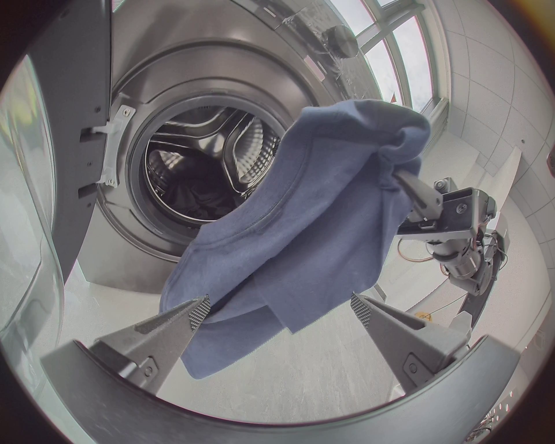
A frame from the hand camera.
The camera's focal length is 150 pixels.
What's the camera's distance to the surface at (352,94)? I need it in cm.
About 19.8 cm.

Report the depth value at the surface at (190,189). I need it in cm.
39.1 cm from the camera.

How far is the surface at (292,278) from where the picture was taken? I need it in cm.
12.6 cm or so.

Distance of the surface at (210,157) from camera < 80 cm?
yes

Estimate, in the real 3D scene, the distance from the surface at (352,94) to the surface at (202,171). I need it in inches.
Around 19.0 in, point to point.

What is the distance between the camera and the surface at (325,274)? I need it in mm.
I'd estimate 122 mm.

